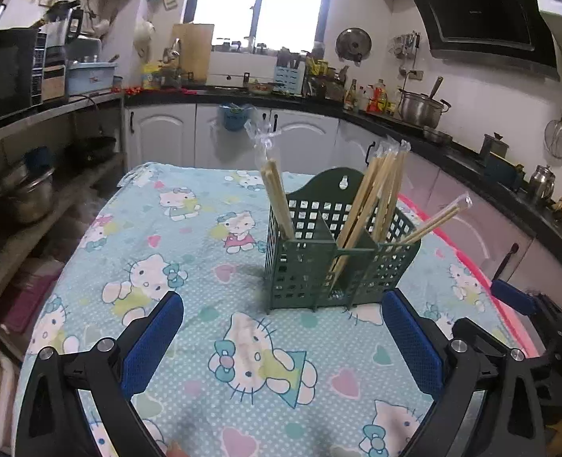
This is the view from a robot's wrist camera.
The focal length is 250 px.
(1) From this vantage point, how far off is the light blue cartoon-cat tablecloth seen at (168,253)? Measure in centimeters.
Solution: 33.8 centimetres
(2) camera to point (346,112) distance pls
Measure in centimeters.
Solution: 131.7 centimetres
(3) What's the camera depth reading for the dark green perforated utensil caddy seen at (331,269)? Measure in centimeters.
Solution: 26.4 centimetres
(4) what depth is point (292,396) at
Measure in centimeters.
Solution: 19.6 centimetres
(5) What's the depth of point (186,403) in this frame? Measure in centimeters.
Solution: 17.0 centimetres
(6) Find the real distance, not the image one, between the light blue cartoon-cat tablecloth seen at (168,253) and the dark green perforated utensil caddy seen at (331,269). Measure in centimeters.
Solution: 23.7 centimetres
